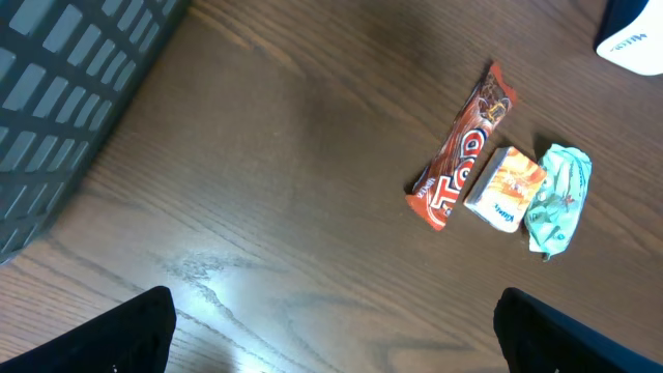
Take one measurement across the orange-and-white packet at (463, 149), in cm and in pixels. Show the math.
True span ~ 17.3 cm
Edges: (421, 217), (505, 84)
Span in the image = sqrt((505 - 421)**2 + (217 - 84)**2) = 157 px
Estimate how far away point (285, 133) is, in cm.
33.3
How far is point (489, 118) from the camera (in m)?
0.339
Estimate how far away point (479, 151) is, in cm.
33.4
